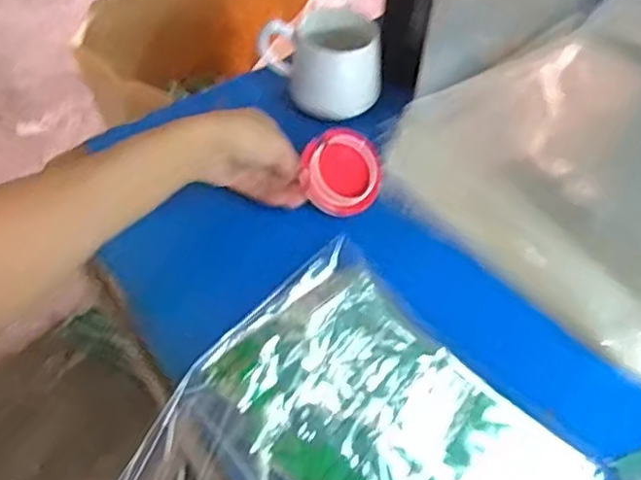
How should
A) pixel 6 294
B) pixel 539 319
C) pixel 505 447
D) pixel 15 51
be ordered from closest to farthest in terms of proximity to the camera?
pixel 6 294, pixel 505 447, pixel 539 319, pixel 15 51

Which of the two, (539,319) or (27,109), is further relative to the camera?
(27,109)

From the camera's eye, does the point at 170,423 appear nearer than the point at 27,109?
Yes

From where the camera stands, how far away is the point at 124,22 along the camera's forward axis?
0.936m

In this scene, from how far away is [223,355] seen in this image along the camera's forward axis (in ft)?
1.643

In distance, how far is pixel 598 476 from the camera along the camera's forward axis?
45.4 cm

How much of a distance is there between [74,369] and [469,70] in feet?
3.304

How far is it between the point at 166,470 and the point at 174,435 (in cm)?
2.4

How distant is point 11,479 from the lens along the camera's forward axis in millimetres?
1199

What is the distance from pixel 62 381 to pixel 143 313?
746 millimetres

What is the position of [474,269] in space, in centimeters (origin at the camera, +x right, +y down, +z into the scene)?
(13.7, 2.6, 55.4)

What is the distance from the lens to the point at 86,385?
4.192 feet

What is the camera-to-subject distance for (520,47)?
708 mm

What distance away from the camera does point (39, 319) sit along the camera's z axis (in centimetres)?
133.4

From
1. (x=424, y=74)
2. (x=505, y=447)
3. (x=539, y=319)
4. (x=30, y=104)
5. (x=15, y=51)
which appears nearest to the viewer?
(x=505, y=447)

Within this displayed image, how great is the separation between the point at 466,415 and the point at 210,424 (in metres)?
0.186

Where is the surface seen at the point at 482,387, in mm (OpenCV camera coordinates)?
(121, 109, 469)

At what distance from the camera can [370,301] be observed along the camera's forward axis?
1.678 feet

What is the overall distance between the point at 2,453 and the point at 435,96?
3.507 ft

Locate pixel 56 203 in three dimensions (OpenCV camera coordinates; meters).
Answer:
(-0.171, -0.024, 0.414)

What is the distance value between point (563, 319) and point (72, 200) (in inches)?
15.60

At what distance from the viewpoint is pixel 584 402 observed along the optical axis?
495mm

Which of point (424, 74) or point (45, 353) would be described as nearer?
point (424, 74)
